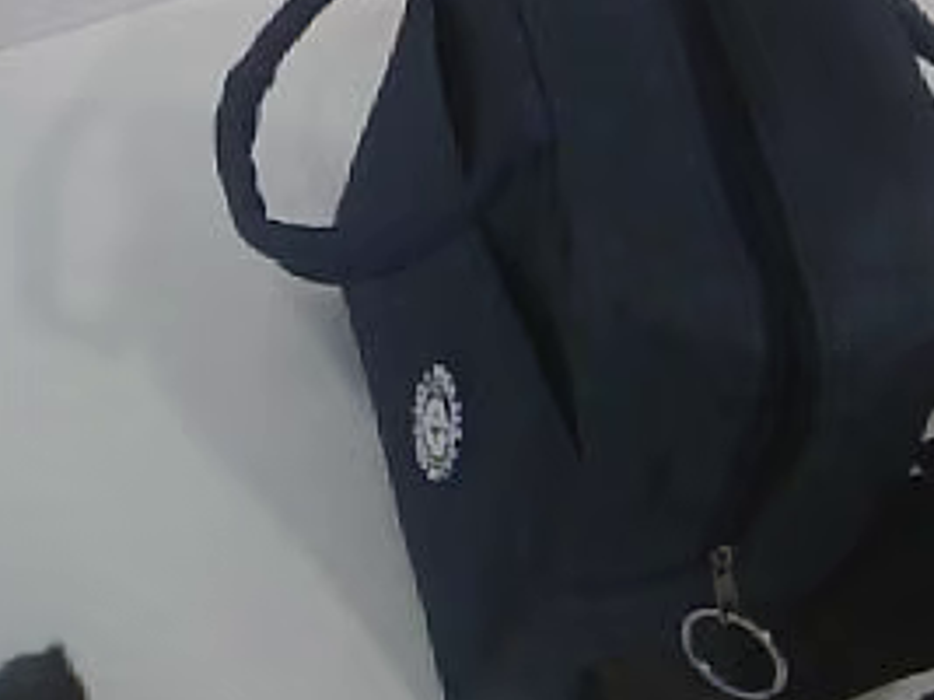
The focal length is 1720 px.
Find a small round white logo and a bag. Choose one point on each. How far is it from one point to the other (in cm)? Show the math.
Small round white logo: pixel (439, 414), depth ≈ 48.7 cm
Bag: pixel (655, 239), depth ≈ 38.9 cm
Offset across the image ≈ 6.1 cm
Depth offset = 48.7 − 38.9 = 9.8 cm
Total distance = √(offset across the image² + depth offset²) = √(6.1² + 9.8²) = 11.5 cm
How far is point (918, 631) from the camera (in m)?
0.421
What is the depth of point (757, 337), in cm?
38.1
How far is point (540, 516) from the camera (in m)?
0.424
